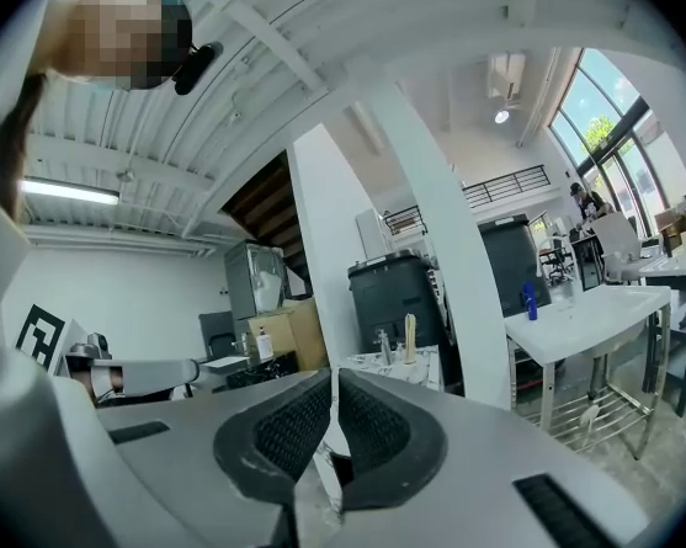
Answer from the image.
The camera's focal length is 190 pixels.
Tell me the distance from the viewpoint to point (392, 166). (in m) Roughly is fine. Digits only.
5.7

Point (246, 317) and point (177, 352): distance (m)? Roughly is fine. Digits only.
2.0

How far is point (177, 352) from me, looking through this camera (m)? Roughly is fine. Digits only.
2.3

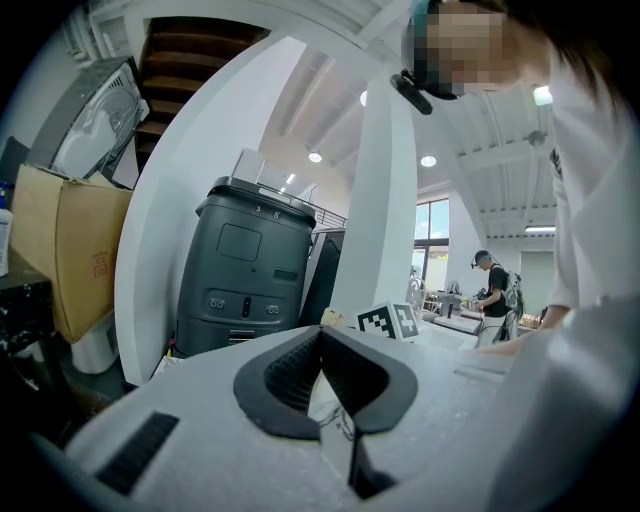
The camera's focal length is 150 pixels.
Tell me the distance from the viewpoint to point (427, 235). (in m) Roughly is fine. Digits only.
5.1

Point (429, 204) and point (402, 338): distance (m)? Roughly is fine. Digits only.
7.0

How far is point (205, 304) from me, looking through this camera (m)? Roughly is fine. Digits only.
0.5

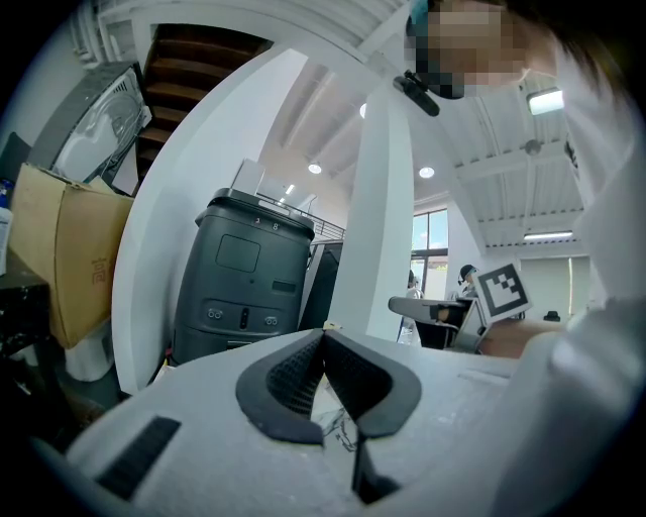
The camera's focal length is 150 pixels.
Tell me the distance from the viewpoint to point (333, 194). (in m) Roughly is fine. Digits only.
6.6

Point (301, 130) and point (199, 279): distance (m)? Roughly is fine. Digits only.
6.2

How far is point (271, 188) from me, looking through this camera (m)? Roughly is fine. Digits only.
5.5

